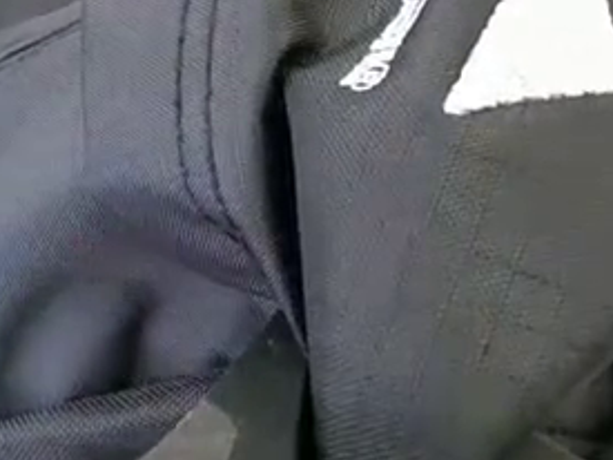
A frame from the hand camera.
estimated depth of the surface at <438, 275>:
7.7 cm.
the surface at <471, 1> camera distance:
9.0 cm.
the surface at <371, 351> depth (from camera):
7.5 cm.
